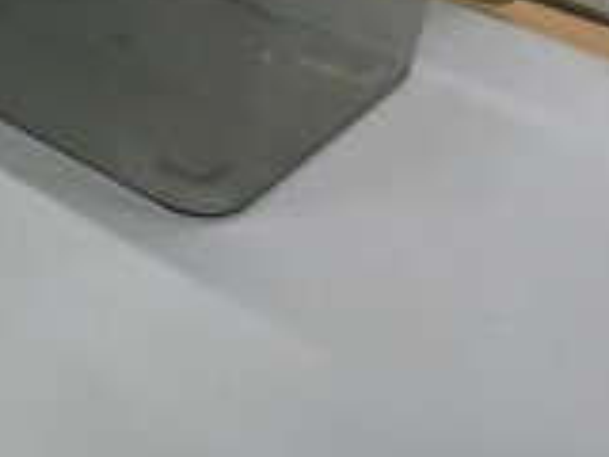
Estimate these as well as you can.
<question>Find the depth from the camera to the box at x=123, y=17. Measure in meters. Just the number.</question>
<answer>0.245</answer>
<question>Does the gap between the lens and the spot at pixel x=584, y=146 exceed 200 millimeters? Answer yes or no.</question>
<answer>Yes</answer>
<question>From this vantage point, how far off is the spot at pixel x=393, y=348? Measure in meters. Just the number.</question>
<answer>0.245</answer>
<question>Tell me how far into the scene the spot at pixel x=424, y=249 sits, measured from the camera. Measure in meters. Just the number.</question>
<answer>0.285</answer>
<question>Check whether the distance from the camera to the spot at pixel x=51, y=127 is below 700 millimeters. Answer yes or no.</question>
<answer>Yes</answer>
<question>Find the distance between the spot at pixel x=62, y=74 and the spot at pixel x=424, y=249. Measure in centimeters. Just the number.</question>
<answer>13.6</answer>
